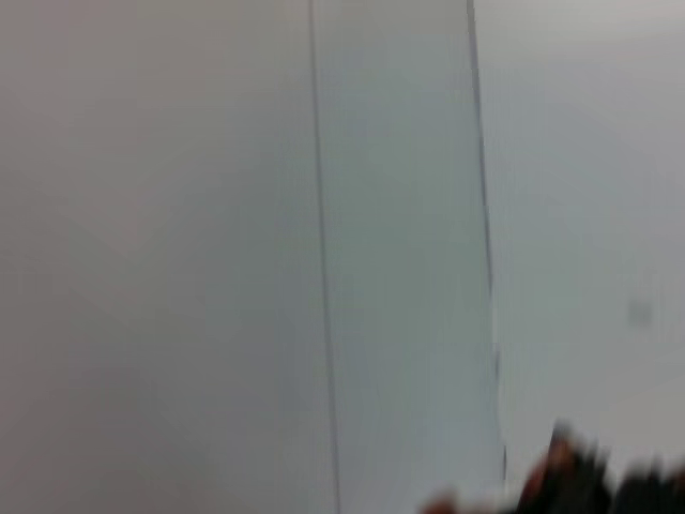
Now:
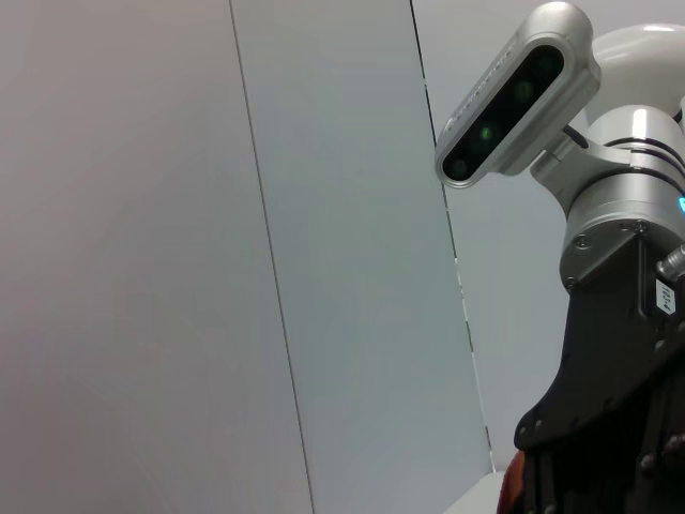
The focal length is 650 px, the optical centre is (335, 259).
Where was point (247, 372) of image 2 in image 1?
[289, 377]
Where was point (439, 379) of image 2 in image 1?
[462, 412]
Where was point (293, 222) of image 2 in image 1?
[345, 245]
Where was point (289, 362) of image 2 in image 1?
[326, 374]
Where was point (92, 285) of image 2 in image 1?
[168, 280]
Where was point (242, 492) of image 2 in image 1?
[272, 487]
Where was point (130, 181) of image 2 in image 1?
[210, 191]
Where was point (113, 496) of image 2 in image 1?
[163, 471]
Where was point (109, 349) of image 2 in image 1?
[175, 339]
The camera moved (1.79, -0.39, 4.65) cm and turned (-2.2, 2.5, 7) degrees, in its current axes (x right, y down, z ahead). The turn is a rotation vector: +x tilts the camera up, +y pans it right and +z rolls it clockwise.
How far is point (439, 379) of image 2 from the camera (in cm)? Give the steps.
In image 1: (462, 412)
Lens distortion: small
Without the rotation = (462, 412) rotated by (2.2, -2.5, -7) degrees = (448, 370)
Shift in x = 448 - 439 = 9 px, too small to triangulate
Depth by eye ≈ 84.0 cm
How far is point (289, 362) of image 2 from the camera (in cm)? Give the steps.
In image 1: (326, 374)
Lens distortion: small
Without the rotation = (326, 374) rotated by (2.2, -2.5, -7) degrees = (310, 351)
Shift in x = 310 - 289 = 21 px
Pixels from centre = 310 - 335 = -25 px
Depth = (focal length · move right - pixels from centre · move ahead) / shift = (650 · 1.79 - (-25) · 4.65) / 21 = (1163.5 - (-116.25)) / 21 = 1279.75 / 21 = 60.9 cm
